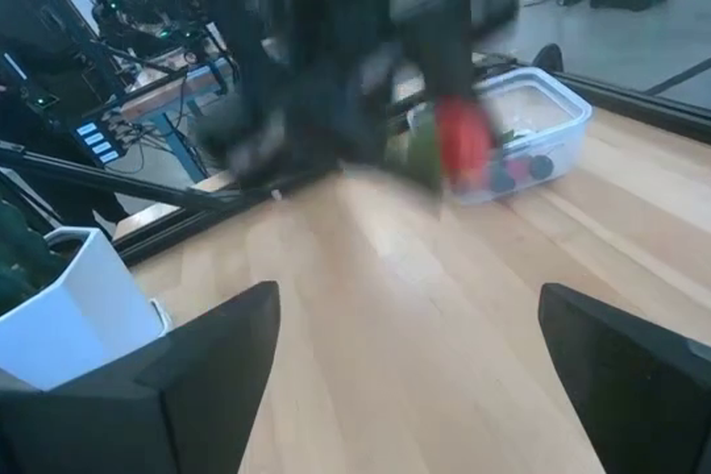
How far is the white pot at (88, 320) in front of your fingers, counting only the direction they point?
The approach depth from the fingertips to the white pot at (88, 320) is about 21.8 centimetres.

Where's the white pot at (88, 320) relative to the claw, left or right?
To reach the white pot at (88, 320), the hand has to go left.

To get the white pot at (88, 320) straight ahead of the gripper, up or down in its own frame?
For pointing at the white pot at (88, 320), the required vertical shift in the gripper's own frame is down.

